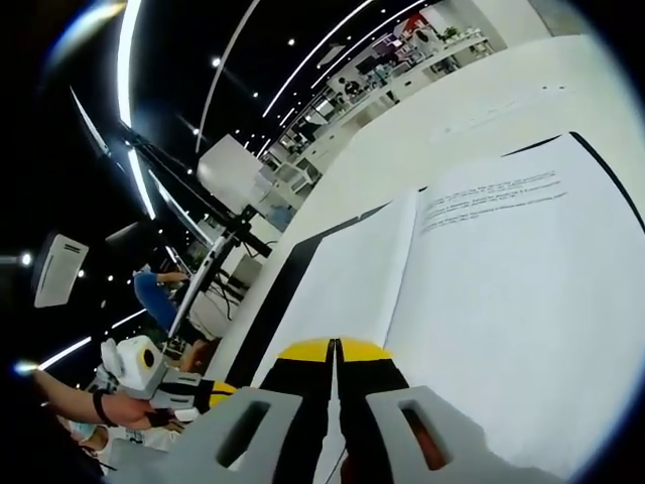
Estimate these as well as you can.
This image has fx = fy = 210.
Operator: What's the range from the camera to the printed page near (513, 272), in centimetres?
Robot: 9.0 cm
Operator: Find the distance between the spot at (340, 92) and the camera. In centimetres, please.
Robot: 443.0 cm
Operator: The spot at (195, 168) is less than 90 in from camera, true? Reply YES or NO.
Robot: NO
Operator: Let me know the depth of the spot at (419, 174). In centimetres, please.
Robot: 26.0 cm
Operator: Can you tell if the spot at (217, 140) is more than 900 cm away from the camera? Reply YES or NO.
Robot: NO
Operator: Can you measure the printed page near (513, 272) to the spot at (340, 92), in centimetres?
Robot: 588.9 cm
